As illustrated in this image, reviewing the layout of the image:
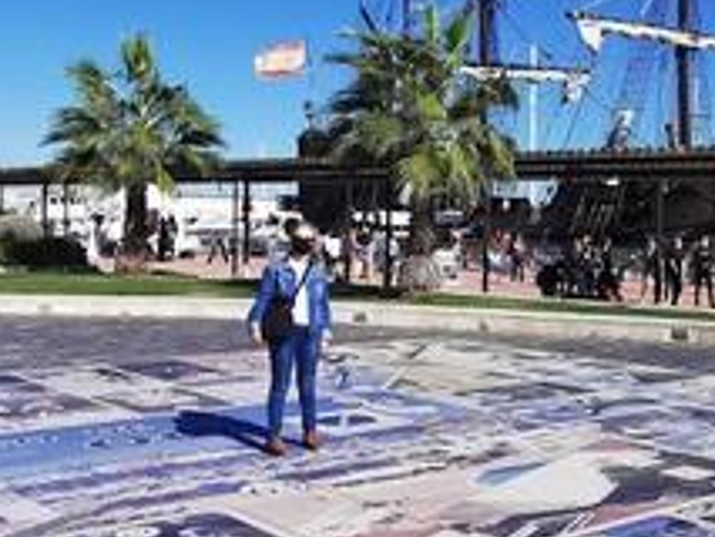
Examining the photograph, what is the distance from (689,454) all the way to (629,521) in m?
2.19

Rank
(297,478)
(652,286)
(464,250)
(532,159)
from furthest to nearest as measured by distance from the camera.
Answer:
1. (464,250)
2. (652,286)
3. (532,159)
4. (297,478)

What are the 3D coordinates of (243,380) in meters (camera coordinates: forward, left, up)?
(13.34, 1.18, -1.23)

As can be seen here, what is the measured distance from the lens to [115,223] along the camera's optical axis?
5304 centimetres

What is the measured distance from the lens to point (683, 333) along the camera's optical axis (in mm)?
17502

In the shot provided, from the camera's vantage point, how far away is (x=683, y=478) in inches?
314

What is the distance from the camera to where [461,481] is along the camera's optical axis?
8.02 m

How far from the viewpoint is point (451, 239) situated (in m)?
46.6

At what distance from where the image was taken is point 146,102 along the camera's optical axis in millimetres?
29598

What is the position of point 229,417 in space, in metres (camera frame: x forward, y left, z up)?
(10.81, 1.07, -1.32)

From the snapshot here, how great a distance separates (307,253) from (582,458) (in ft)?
8.46

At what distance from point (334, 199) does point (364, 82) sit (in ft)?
95.0

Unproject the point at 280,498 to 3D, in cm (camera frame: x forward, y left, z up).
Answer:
(762, 44, -144)

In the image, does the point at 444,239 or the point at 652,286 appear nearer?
the point at 652,286

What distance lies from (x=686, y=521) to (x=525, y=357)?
8.48m

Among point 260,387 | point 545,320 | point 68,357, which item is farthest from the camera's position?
point 545,320

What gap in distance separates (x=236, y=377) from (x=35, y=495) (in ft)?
18.9

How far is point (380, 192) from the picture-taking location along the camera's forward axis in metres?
24.9

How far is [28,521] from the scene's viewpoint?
7193 millimetres

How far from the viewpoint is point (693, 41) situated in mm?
52459

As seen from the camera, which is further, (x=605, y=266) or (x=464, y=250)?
(x=464, y=250)

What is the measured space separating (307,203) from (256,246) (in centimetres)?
815

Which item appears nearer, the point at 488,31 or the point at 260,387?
the point at 260,387
